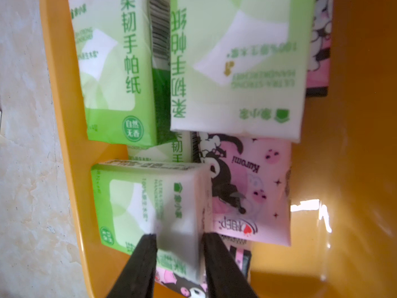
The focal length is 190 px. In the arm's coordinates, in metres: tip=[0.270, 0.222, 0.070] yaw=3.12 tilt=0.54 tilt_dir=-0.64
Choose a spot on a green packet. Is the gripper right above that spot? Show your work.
Green packet: pixel (139, 203)
Spot straight below the gripper: (176, 249)
Offset right in the image ≈ -0.023 m
Offset up in the image ≈ 0.017 m
Image right, in the arm's axes = (cos(yaw), sin(yaw)) = (cos(3.12), sin(3.12)) = (-1.000, 0.022)
Image up, in the arm's axes = (-sin(yaw), cos(yaw)) = (-0.022, -1.000)
Move = offset right × image right + offset up × image up = -0.023 × (-1.000, 0.022) + 0.017 × (-0.022, -1.000) = (0.023, -0.018) m
Target = tip + move = (0.270, 0.222) + (0.023, -0.018) = (0.293, 0.204) m
Length of the move = √(0.023² + (-0.018)²) = 0.029 m
Lined up (within 0.02 m)? 0.029 ≥ 0.02, so no
